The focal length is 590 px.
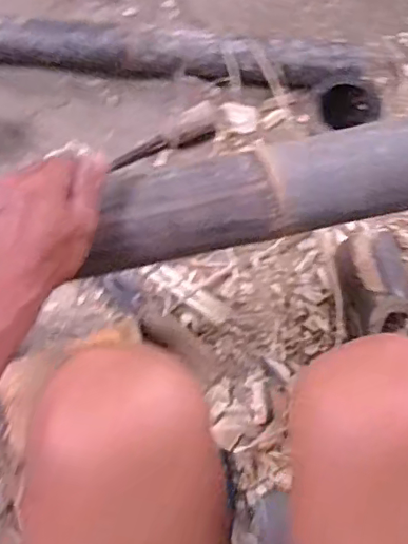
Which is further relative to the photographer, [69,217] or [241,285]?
[241,285]

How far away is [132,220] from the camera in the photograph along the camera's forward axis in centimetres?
50.6

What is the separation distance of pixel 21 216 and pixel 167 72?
0.468m

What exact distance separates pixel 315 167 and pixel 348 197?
0.042 metres

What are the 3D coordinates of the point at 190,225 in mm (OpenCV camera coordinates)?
(-9, -41, 505)

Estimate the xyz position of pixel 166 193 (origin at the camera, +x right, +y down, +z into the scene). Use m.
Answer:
(-0.029, -0.067, 0.503)

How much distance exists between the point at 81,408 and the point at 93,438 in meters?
0.019

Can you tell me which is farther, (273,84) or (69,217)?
(273,84)

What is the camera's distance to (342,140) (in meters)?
0.490

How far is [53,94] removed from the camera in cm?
91.8

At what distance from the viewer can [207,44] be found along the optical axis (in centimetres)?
83.4

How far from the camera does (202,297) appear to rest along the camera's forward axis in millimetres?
807

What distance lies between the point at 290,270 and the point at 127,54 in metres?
0.389

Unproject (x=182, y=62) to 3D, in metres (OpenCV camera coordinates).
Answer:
(-0.028, -0.305, 0.856)

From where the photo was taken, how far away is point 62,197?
1.586 ft

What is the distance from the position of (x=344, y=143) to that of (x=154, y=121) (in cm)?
47.4

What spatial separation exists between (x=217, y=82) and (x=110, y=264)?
17.23 inches

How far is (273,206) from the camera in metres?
0.502

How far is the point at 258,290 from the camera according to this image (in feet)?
2.611

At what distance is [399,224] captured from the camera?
0.777 metres

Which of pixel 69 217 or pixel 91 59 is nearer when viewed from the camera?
pixel 69 217
